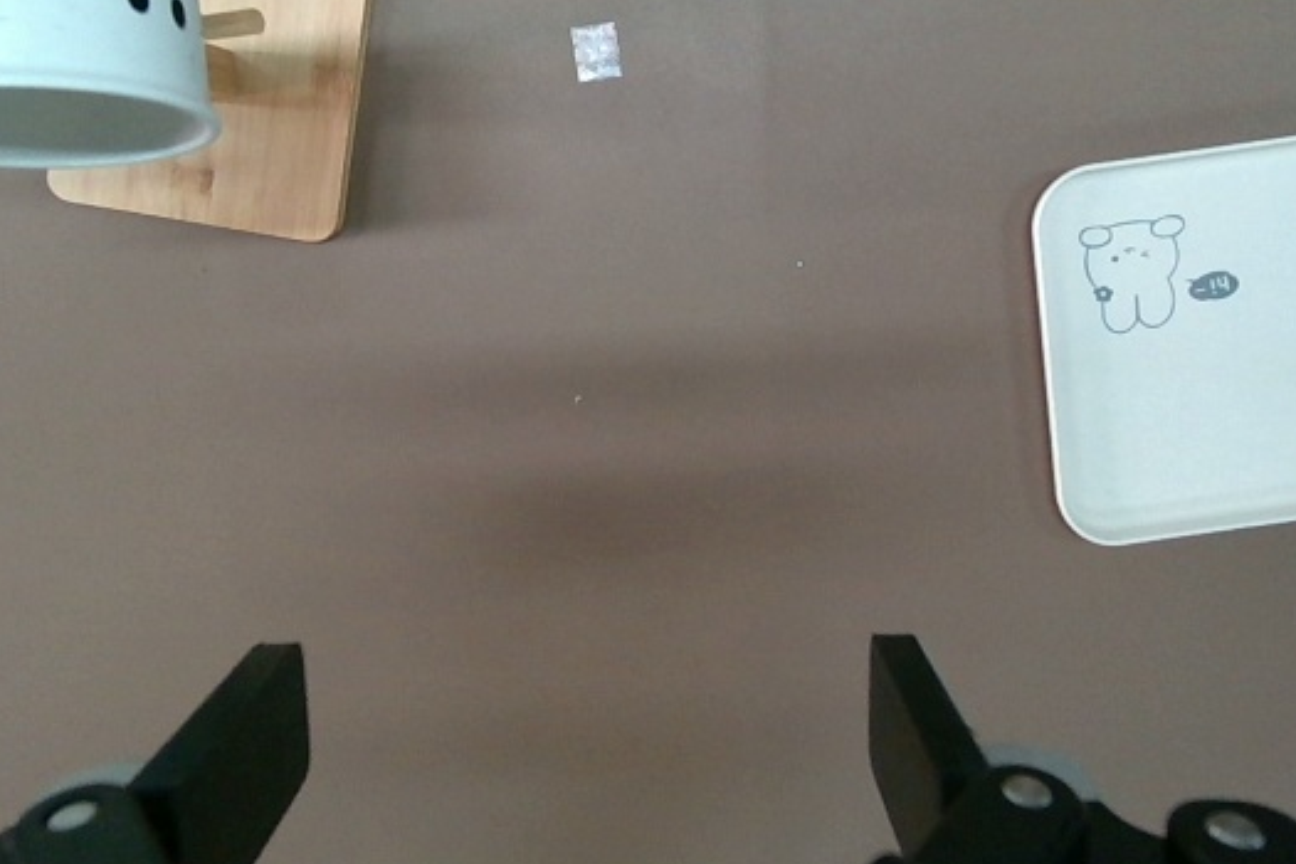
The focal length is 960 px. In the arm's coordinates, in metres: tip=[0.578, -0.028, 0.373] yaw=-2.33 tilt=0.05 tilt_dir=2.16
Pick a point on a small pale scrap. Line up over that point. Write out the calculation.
Small pale scrap: at (593, 43)
Spot straight below the gripper: (644, 316)
Offset right in the image ≈ -0.025 m
Offset up in the image ≈ 0.151 m
Image right, in the arm's axes = (cos(yaw), sin(yaw)) = (cos(-2.33), sin(-2.33)) = (-0.688, -0.725)
Image up, in the arm's axes = (-sin(yaw), cos(yaw)) = (0.725, -0.688)
Move = offset right * image right + offset up * image up = -0.025 * (-0.688, -0.725) + 0.151 * (0.725, -0.688) = (0.127, -0.086) m
Target = tip + move = (0.578, -0.028) + (0.127, -0.086) = (0.705, -0.114) m
Length of the move = sqrt(0.127^2 + (-0.086)^2) = 0.153 m
Lined up before moving (within 0.02 m)? 0.153 >= 0.02, so no
